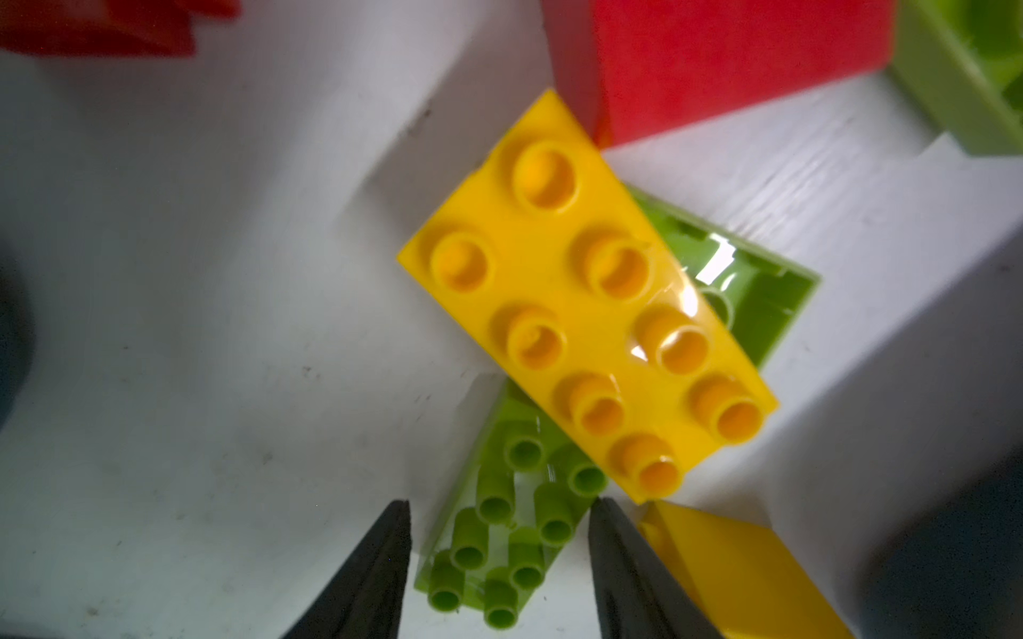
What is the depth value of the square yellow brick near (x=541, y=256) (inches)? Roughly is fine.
I'd estimate 2 inches.
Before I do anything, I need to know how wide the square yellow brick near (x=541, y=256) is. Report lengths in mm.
The square yellow brick near (x=541, y=256): about 31 millimetres.
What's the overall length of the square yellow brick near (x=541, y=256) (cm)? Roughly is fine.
around 6 centimetres
